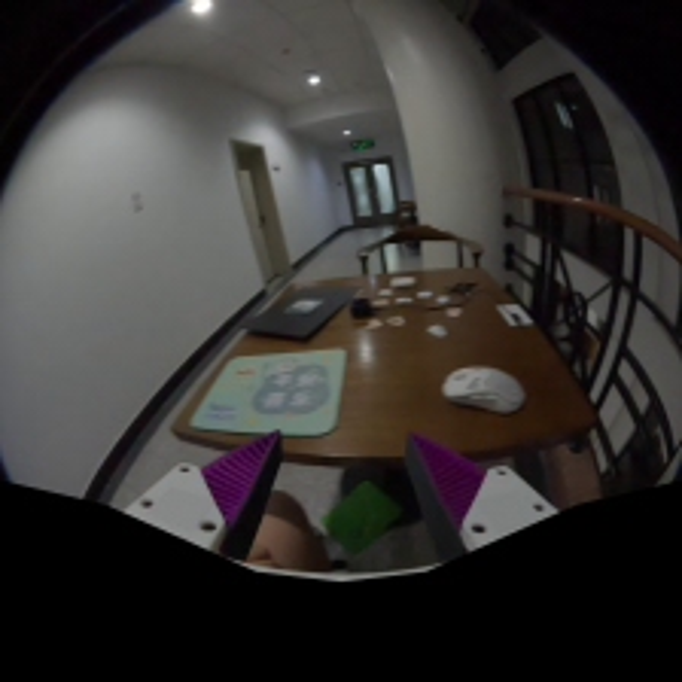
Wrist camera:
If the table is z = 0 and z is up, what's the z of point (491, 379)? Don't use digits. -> Four centimetres
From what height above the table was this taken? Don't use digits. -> Twenty-nine centimetres
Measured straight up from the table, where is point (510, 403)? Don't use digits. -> Two centimetres
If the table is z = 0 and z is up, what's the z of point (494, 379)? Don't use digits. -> Four centimetres
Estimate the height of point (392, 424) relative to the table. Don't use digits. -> Zero centimetres
